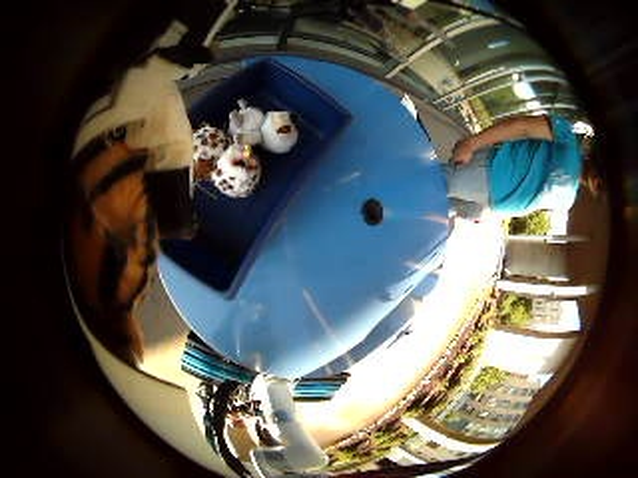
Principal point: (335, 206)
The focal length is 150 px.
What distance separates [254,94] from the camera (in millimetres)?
253

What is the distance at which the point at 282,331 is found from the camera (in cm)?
29.1

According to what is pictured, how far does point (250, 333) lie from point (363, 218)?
393 millimetres

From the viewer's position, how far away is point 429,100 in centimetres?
173.2

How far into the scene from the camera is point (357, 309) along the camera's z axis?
0.382 metres

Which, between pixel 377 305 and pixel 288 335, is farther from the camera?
pixel 377 305

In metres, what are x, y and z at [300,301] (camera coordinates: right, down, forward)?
(-0.074, 0.180, 0.312)

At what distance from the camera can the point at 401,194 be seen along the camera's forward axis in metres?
0.460

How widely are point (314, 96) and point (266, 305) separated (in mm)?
445

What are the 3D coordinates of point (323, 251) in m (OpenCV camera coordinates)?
(-0.021, 0.069, 0.339)

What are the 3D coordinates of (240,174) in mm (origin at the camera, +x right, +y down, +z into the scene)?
(-138, -71, 196)

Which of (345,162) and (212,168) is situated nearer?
(212,168)

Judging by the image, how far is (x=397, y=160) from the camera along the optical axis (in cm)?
45.6

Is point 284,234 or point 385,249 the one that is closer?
point 284,234

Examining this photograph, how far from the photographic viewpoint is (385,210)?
0.426 meters

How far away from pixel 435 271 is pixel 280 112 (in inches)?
30.91

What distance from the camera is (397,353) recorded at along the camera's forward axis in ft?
5.286

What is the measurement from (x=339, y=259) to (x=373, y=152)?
319 mm

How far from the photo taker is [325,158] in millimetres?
343

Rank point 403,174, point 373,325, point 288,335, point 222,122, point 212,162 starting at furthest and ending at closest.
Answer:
point 403,174
point 373,325
point 288,335
point 222,122
point 212,162

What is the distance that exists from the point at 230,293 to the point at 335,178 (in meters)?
0.313

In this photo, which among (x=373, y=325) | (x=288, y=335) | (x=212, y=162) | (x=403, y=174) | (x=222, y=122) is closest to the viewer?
(x=212, y=162)

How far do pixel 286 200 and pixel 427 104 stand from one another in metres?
2.968
